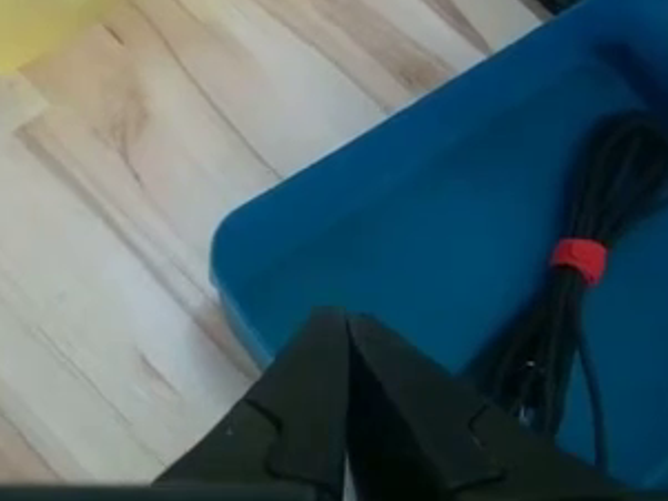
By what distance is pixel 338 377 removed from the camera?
0.082m

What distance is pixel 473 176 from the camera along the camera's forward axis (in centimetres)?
34.0

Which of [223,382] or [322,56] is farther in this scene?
[322,56]

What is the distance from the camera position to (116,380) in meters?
0.280

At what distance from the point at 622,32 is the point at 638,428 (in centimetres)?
18.5

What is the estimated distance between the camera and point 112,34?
324 mm

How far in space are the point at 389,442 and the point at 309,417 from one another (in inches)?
0.45

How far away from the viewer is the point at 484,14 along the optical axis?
372 millimetres

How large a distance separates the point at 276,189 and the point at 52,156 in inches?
4.59

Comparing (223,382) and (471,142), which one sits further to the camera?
(471,142)

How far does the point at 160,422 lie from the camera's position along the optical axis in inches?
10.97

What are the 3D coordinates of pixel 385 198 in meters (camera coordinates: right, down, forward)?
(0.022, -0.024, 0.326)

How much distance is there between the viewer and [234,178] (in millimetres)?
316

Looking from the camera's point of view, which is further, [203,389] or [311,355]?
[203,389]

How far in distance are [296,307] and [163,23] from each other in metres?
0.149

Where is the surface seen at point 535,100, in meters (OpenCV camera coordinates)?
(0.098, -0.074, 0.358)

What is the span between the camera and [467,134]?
0.342 metres
